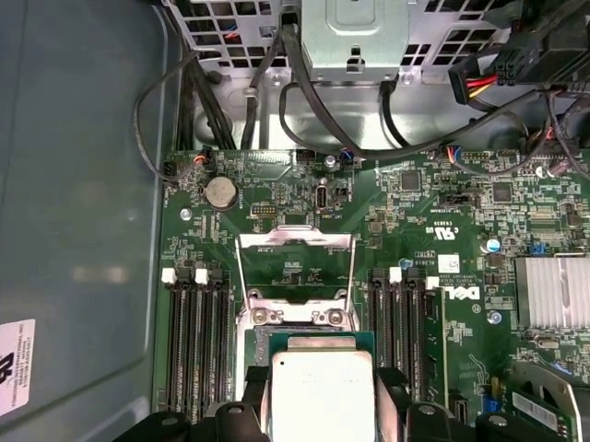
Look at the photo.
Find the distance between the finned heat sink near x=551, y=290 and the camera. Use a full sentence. Measured from the camera, the finned heat sink near x=551, y=290 is 21.4 cm away.
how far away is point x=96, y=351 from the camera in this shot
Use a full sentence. In this image, the depth of point x=96, y=351 is roughly 17.2 cm.
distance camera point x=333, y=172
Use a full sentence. Seen from the camera, point x=333, y=172 lies at a depth of 23.9 cm.
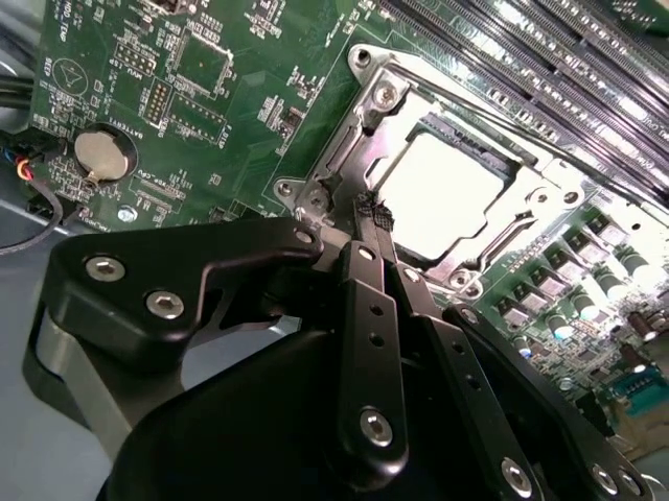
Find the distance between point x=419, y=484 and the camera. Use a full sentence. Measured from the camera, point x=419, y=484 is 6.6 cm away.
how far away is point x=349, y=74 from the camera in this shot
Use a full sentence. In this image, the depth of point x=349, y=74 is roughly 13.8 cm.
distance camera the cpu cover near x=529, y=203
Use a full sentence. Seen from the camera, the cpu cover near x=529, y=203 lies at a depth of 15.3 cm.
